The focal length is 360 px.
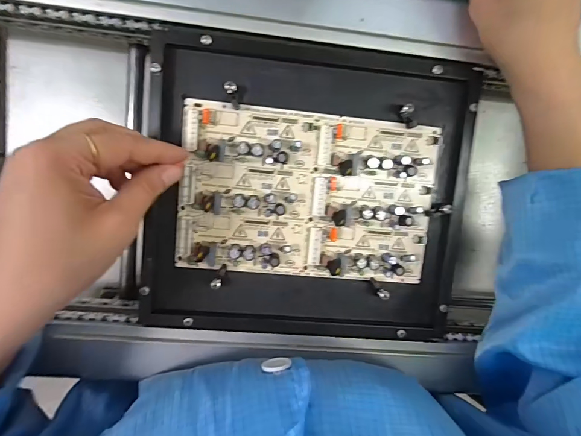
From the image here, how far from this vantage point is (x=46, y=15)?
0.27 metres

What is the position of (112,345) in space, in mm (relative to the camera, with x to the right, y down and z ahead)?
(-149, 107, 304)

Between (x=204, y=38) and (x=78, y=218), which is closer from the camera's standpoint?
(x=78, y=218)

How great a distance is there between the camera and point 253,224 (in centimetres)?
30.0

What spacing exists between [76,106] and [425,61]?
0.35m

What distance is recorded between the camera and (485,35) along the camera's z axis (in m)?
0.26

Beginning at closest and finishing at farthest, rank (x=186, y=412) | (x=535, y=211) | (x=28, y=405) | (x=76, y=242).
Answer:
(x=76, y=242) < (x=186, y=412) < (x=535, y=211) < (x=28, y=405)

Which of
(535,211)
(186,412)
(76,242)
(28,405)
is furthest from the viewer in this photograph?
(28,405)

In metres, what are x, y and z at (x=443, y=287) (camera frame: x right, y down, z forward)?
(0.134, 0.061, 0.309)

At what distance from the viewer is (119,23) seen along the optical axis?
0.28m

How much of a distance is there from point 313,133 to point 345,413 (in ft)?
0.66

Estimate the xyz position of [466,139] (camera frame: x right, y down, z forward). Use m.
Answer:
(0.148, -0.066, 0.293)

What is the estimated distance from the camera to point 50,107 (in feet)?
1.25

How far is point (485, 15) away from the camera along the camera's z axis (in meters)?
0.25

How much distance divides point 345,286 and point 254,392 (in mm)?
126

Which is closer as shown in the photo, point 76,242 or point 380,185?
point 76,242

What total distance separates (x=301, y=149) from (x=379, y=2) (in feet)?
0.42

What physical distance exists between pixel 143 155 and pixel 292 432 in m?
0.18

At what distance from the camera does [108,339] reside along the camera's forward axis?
0.990 ft

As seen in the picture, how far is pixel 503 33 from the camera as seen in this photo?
0.25m

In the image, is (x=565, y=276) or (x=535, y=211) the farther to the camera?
(x=535, y=211)

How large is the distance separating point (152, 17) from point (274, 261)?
0.695 feet

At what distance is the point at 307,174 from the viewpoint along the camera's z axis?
296 mm
